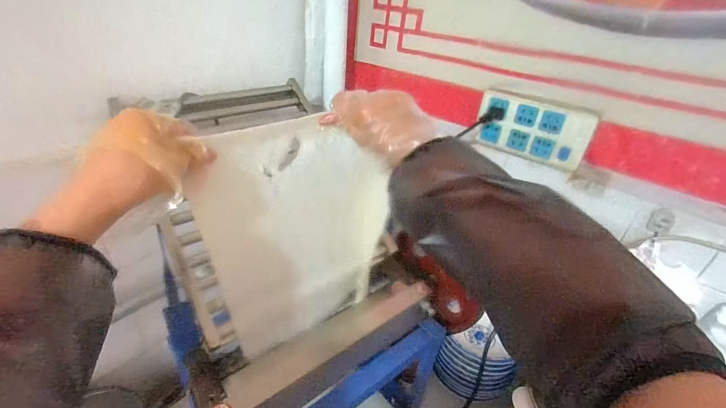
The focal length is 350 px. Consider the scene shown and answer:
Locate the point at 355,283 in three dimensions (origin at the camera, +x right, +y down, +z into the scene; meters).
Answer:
(-0.012, 0.121, 0.531)

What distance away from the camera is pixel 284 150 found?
0.409m

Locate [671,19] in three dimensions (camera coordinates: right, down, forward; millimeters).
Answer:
(410, -245, 462)

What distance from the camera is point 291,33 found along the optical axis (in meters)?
0.711

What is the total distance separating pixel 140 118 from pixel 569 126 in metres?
0.583

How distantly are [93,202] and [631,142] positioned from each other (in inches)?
26.43

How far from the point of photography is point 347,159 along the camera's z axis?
43.9cm

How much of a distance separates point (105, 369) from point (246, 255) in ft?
1.597

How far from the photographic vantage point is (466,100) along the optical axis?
0.676 m

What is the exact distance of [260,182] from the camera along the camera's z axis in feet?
1.333

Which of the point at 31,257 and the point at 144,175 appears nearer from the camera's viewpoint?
the point at 31,257

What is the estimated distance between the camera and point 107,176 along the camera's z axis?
0.248m

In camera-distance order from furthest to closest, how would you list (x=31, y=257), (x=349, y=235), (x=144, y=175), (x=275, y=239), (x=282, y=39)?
1. (x=282, y=39)
2. (x=349, y=235)
3. (x=275, y=239)
4. (x=144, y=175)
5. (x=31, y=257)

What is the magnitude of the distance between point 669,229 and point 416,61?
0.518 meters

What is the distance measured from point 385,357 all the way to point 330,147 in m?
0.347

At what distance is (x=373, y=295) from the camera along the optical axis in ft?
1.910

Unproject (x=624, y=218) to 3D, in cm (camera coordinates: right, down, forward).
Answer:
(41.5, 2.2, 55.3)

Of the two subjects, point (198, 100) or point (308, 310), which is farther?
point (198, 100)

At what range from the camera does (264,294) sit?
0.459 m

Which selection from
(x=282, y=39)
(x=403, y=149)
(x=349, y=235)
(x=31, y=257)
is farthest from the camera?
(x=282, y=39)

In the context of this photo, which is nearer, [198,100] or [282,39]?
[198,100]

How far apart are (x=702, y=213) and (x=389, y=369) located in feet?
1.689

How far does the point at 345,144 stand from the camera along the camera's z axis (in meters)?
0.429
